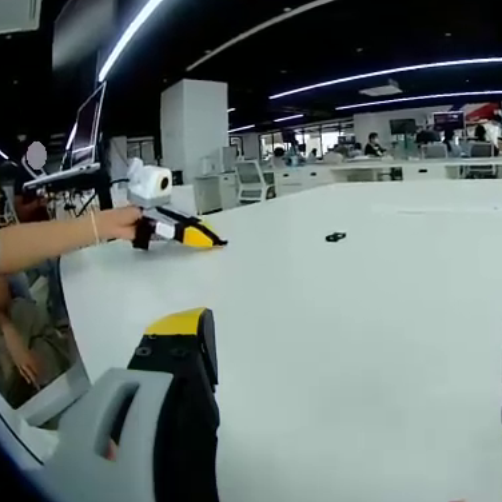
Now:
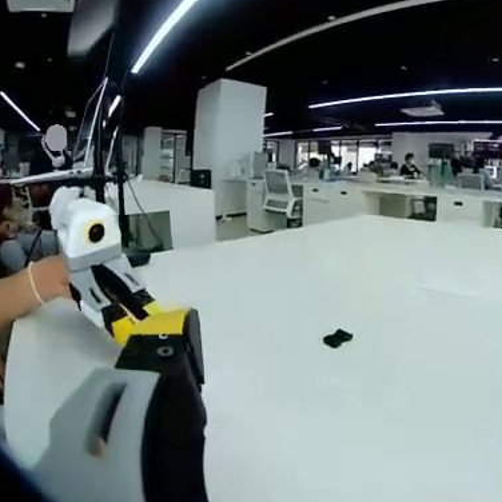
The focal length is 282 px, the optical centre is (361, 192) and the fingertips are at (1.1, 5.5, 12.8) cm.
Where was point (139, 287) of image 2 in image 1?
[190, 215]
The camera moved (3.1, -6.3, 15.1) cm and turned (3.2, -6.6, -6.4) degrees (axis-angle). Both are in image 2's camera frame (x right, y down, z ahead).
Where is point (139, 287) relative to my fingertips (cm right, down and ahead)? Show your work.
Match in image 1: (190, 215)
Lens distortion: too large to triangulate
Estimated depth ≈ 21.4 cm
Right of the camera ≈ -23.2 cm
Down from the camera ≈ 10.0 cm
Offset = (right, down, depth) - fingertips = (-23.2, 10.0, 21.4) - (1.1, 5.5, 12.8) = (-24.3, 4.5, 8.6) cm
Between the fingers? no
